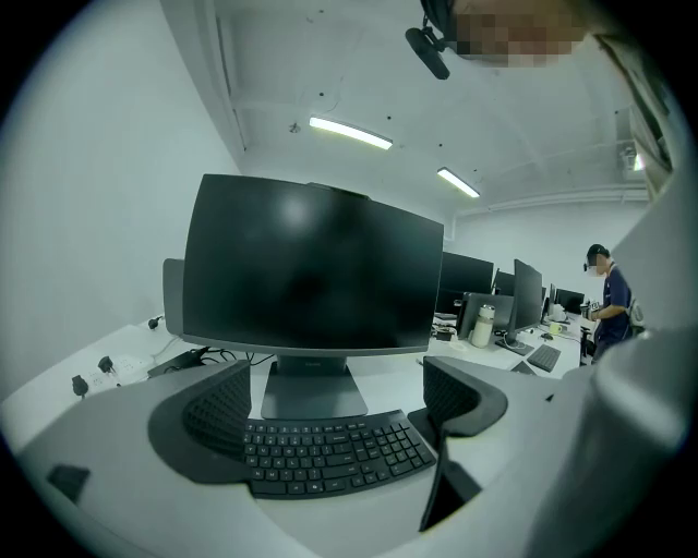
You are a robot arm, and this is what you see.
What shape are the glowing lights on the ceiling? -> They are long, narrow strips.
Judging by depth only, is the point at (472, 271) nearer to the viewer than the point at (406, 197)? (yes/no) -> Yes
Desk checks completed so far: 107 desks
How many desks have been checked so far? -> So far, 107 desks have been checked.
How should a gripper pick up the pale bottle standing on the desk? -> Grip it gently around the middle of its body and keep it upright.
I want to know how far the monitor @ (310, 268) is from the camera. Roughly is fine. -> 0.29 m
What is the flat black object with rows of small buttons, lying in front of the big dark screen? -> Keyboard
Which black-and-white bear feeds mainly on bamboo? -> The giant panda
